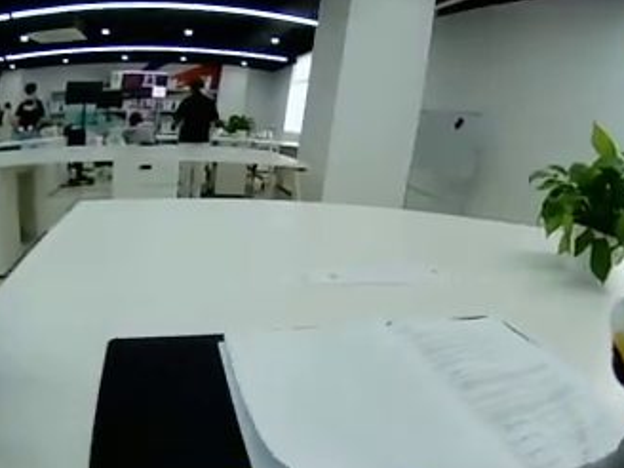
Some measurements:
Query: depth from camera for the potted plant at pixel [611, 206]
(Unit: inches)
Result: 28.8 in
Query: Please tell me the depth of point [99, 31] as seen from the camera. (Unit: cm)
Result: 522.7 cm
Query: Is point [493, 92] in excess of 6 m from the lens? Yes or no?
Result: no
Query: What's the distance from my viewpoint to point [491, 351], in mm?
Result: 391 mm
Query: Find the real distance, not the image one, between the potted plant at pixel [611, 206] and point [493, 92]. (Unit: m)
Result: 2.713 m
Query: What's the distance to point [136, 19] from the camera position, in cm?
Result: 510.5 cm
